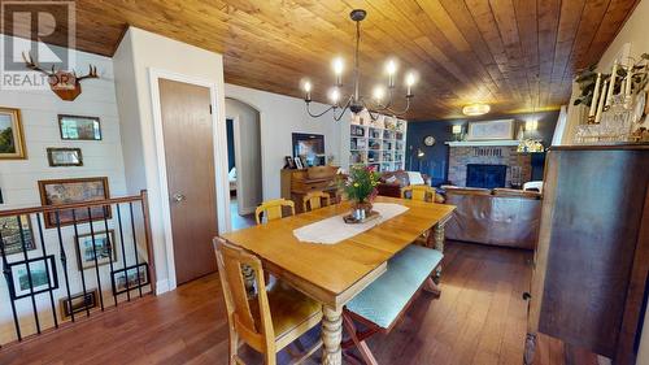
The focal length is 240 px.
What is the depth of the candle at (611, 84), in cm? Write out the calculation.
Opposite edges: (616, 61), (607, 106)
True size ≈ 26.7 cm
Size in the image = √((616 − 607)² + (106 − 61)²) = 46 px
Depth = focal length × true size ÷ size in the image = 240 × 26.7 ÷ 46 = 139.3 cm
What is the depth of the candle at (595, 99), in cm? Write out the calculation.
Opposite edges: (600, 73), (591, 117)
True size ≈ 28.5 cm
Size in the image = √((600 − 591)² + (117 − 73)²) = 45 px
Depth = focal length × true size ÷ size in the image = 240 × 28.5 ÷ 45 = 152.0 cm
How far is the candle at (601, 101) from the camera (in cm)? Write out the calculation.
Opposite edges: (606, 80), (596, 123)
True size ≈ 26.8 cm
Size in the image = √((606 − 596)² + (123 − 80)²) = 44 px
Depth = focal length × true size ÷ size in the image = 240 × 26.8 ÷ 44 = 146.2 cm
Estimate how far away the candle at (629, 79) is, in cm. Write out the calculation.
Opposite edges: (629, 64), (627, 96)
True size ≈ 17.3 cm
Size in the image = √((629 − 627)² + (96 − 64)²) = 32 px
Depth = focal length × true size ÷ size in the image = 240 × 17.3 ÷ 32 = 129.8 cm
